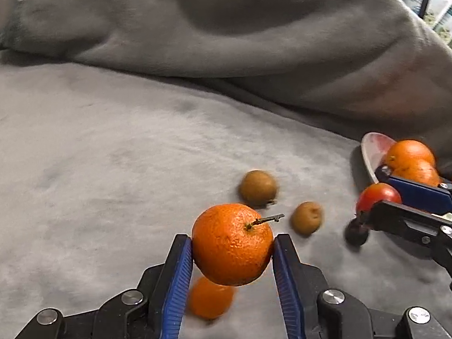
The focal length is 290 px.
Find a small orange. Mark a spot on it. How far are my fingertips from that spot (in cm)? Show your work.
Where the fingertips would meet: at (232, 243), depth ≈ 13.1 cm
Small orange: at (232, 249), depth ≈ 11.0 cm
Ahead = object depth - fingertip depth = 11.0 - 13.1 = -2.1 cm
Right of the fingertips ≈ 0.0 cm
Down from the fingertips ≈ -0.3 cm
Distance = √(ahead² + right² + down²) = √((-2.1)² + 0.0² + (-0.3)²) = 2.1 cm
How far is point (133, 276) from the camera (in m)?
0.15
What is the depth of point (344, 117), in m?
0.36
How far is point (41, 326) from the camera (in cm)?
5.9
